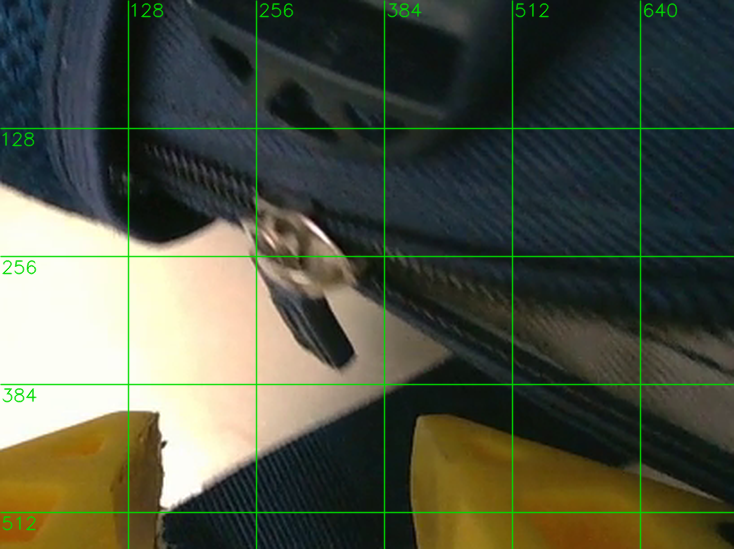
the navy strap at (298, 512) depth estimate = 5 inches
